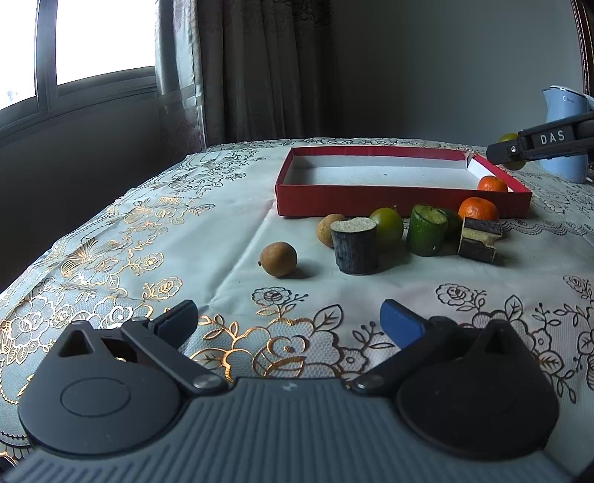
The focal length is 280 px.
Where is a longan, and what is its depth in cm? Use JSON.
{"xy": [278, 259], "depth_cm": 19.3}
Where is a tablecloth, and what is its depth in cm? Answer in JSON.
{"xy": [111, 260], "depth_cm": 23.0}
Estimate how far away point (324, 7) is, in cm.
105.2
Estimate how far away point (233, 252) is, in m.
0.234
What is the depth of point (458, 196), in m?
0.245
